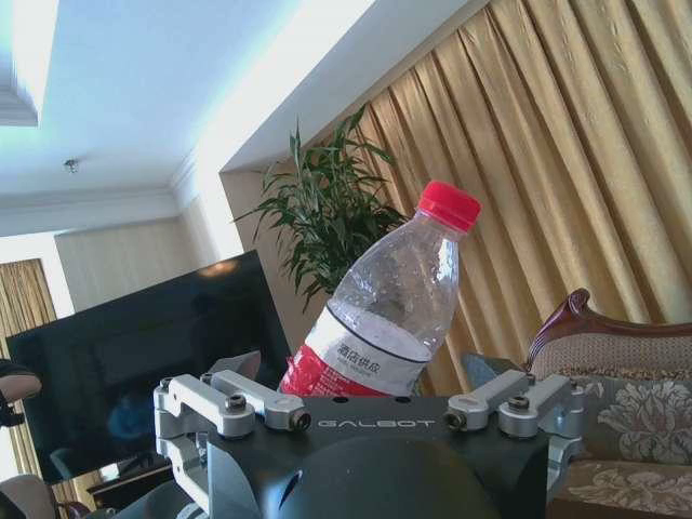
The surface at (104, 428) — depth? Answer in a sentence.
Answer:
The surface at (104, 428) sits 2.46 m from the camera.
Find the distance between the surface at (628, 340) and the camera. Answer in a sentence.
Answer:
In this image, the depth of the surface at (628, 340) is roughly 1.49 m.
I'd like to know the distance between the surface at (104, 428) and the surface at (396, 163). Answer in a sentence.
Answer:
Taking depth into account, the surface at (104, 428) and the surface at (396, 163) are 2.40 m apart.
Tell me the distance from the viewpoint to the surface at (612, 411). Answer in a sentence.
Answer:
The estimated depth of the surface at (612, 411) from the camera is 1.31 m.
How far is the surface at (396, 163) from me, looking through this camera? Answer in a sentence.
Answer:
In camera coordinates, the surface at (396, 163) has a depth of 2.75 m.
